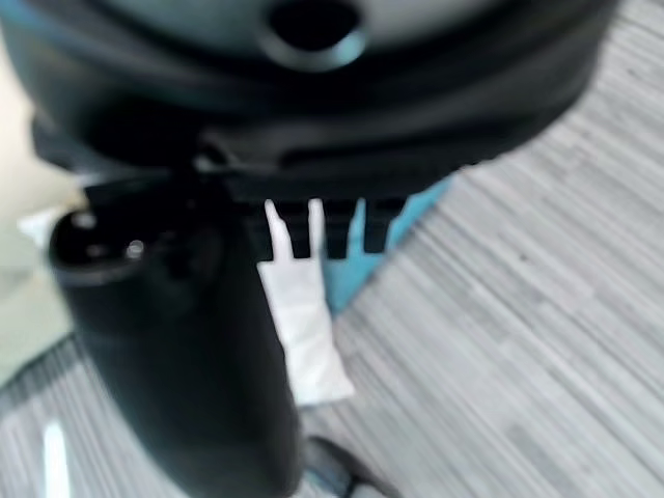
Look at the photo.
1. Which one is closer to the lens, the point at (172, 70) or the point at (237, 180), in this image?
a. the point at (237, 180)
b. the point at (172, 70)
b
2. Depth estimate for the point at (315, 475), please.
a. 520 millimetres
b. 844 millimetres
a
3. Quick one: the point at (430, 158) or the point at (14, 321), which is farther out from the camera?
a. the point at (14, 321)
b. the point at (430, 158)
a
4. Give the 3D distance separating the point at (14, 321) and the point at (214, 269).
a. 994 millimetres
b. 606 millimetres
b
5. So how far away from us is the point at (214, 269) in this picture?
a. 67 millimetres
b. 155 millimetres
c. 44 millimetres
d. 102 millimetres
a
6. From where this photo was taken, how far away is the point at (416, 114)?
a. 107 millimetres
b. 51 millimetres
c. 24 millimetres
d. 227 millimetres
b
